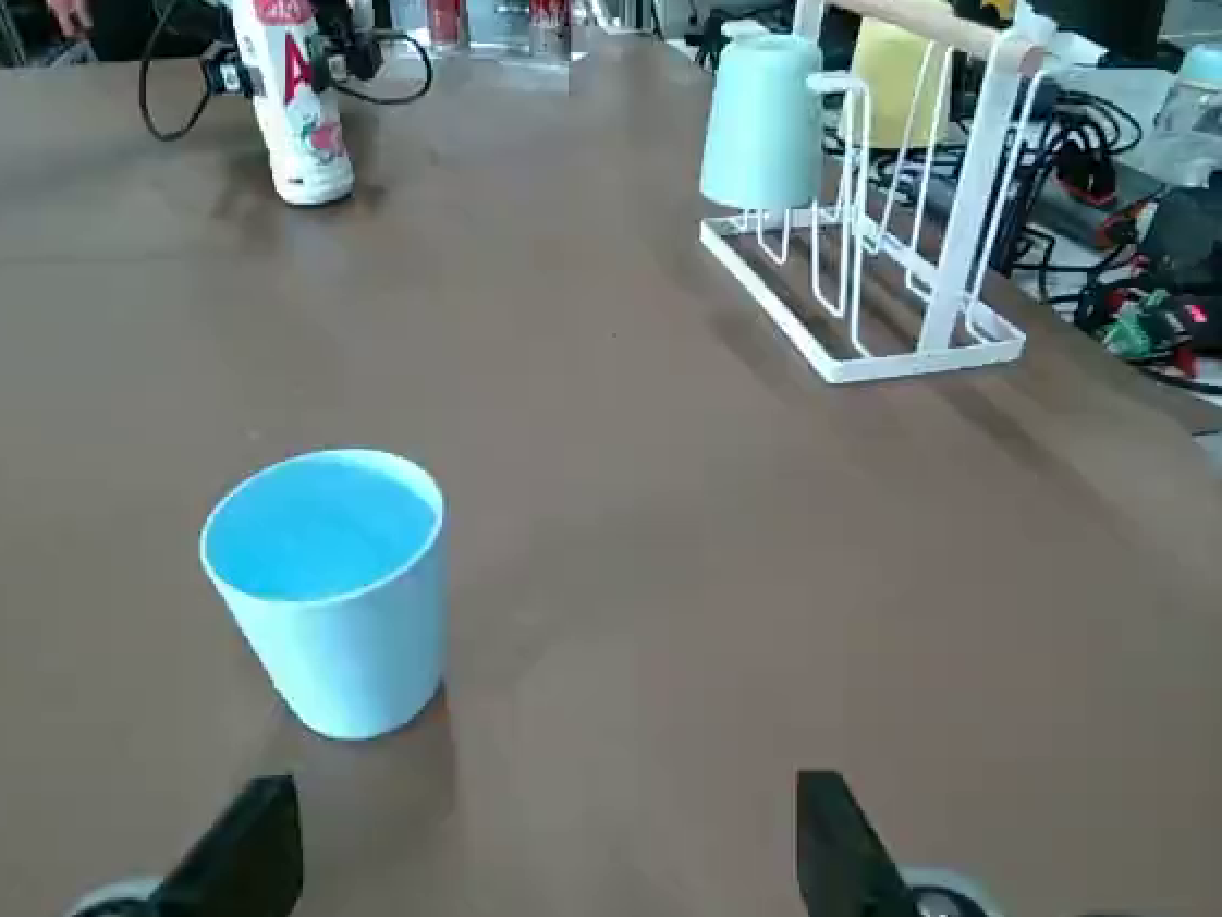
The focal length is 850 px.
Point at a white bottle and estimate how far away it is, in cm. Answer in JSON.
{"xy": [277, 31], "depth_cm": 61.1}
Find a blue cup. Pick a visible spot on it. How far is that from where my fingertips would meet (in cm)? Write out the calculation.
Where the fingertips would meet: pixel (555, 778), depth ≈ 15.6 cm
Blue cup: pixel (761, 164), depth ≈ 49.6 cm
Ahead = object depth - fingertip depth = 49.6 - 15.6 = 34.0 cm
Right of the fingertips ≈ 10.2 cm
Down from the fingertips ≈ -24.3 cm
Straight-line distance = √(ahead² + right² + down²) = √(34.0² + 10.2² + (-24.3)²) = 43.0 cm
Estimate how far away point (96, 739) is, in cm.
30.4
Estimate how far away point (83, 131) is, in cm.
89.2
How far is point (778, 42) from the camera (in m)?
0.48
